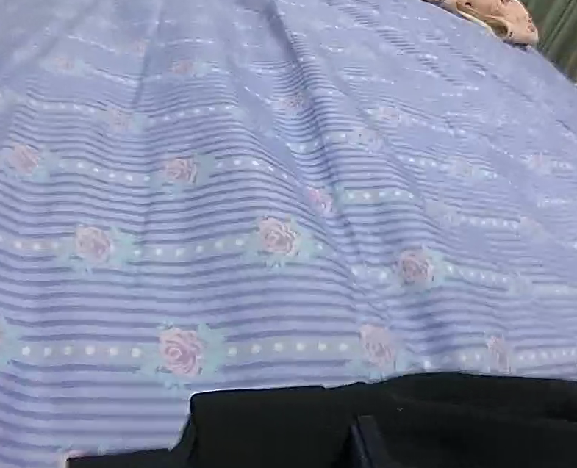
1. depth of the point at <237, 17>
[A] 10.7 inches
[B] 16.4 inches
B
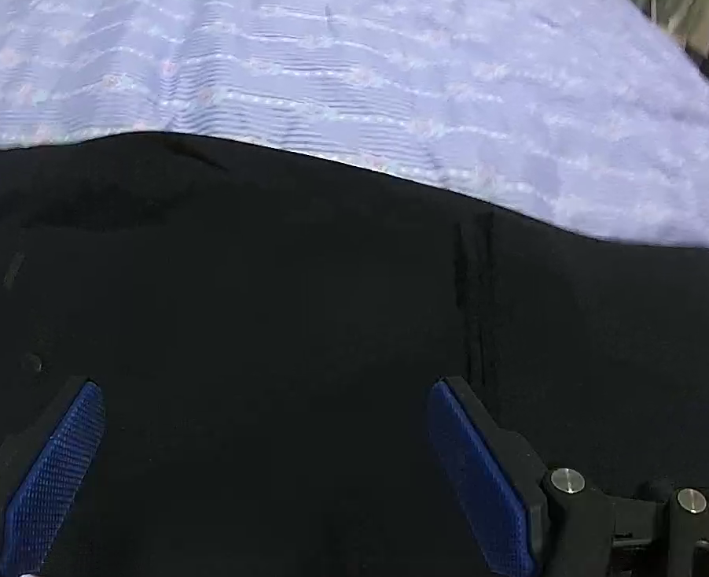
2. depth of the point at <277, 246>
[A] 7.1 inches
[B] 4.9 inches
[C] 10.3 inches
C
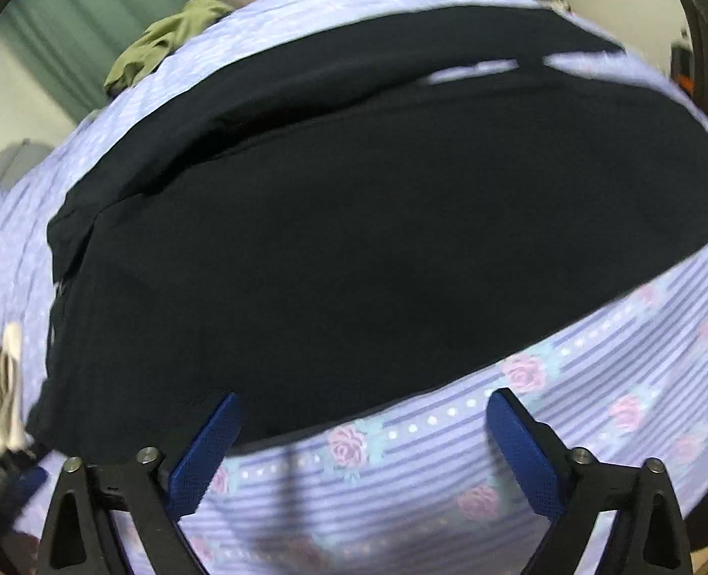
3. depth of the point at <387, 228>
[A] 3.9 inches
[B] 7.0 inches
B
